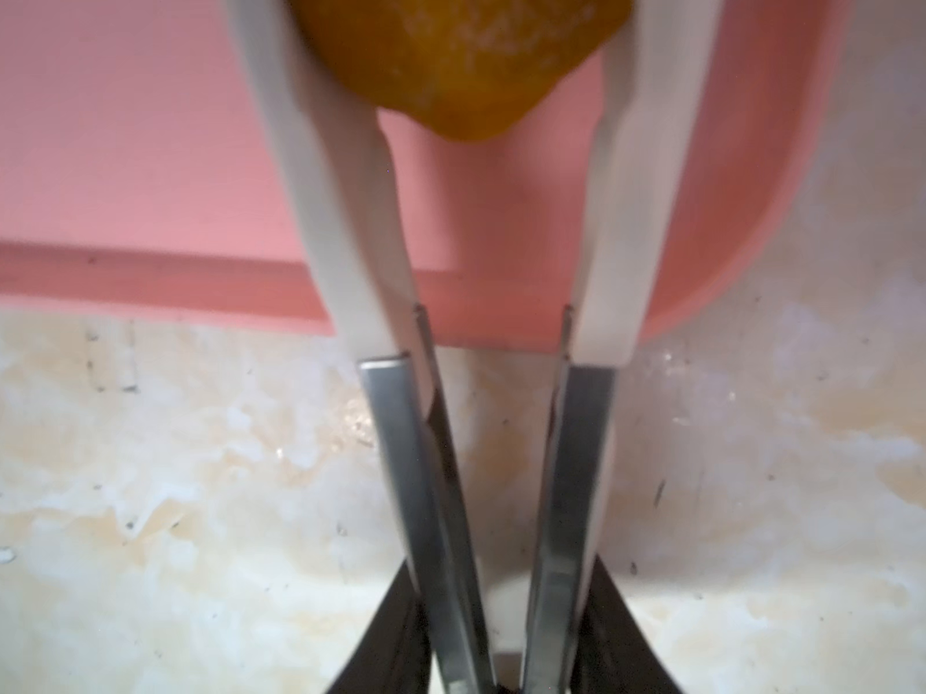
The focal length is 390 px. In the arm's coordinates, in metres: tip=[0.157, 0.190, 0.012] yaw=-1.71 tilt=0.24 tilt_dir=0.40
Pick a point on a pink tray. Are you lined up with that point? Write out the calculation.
Pink tray: pixel (106, 196)
Where the gripper would land: (491, 544)
Error right in the image ~ -0.077 m
Error up in the image ~ 0.079 m
Image right, in the arm's axes = (cos(yaw), sin(yaw)) = (cos(-1.71), sin(-1.71)) = (-0.139, -0.990)
Image up, in the arm's axes = (-sin(yaw), cos(yaw)) = (0.990, -0.139)
Move = error right * image right + error up * image up = -0.077 * (-0.139, -0.990) + 0.079 * (0.990, -0.139) = (0.089, 0.065) m
New position = tip + move = (0.157, 0.190) + (0.089, 0.065) = (0.246, 0.255) m
Length of the move = sqrt(0.089**2 + 0.065**2) = 0.110 m
Lined up (within 0.02 m)? 0.110 >= 0.02, so no
